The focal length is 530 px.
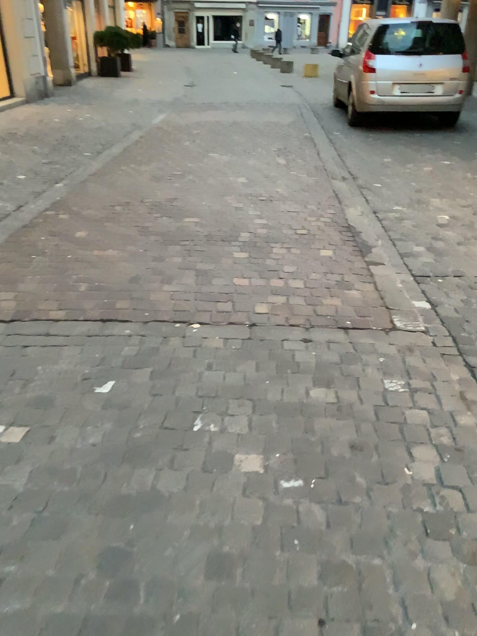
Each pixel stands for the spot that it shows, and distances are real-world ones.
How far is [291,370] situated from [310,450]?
1.73 feet

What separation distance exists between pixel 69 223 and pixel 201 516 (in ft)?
11.0

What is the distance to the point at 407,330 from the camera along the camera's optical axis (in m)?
2.72

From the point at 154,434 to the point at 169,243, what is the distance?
2.12 metres

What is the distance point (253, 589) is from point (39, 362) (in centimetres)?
147

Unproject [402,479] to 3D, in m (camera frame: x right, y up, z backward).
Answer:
(0.55, -0.56, -1.76)

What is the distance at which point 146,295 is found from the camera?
3.03 meters

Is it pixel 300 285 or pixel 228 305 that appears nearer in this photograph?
pixel 228 305

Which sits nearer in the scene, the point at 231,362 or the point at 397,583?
the point at 397,583

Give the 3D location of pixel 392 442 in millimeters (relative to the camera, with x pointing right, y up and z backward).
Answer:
(567, -480, -1931)

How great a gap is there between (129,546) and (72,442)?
528 millimetres

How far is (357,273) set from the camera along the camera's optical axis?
133 inches

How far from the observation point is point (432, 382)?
2.29 metres

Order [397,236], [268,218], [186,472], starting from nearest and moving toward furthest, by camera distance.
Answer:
[186,472] → [397,236] → [268,218]

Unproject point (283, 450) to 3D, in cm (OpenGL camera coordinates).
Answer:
(16, -49, -188)

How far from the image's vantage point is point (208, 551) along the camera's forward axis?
1487mm

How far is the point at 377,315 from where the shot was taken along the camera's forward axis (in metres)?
2.86

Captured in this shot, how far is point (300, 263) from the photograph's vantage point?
350 cm

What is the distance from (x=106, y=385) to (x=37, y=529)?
2.45 feet

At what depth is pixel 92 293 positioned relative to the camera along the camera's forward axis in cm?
306

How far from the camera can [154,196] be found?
196 inches

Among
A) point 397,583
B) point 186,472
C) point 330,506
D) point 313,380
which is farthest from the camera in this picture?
point 313,380
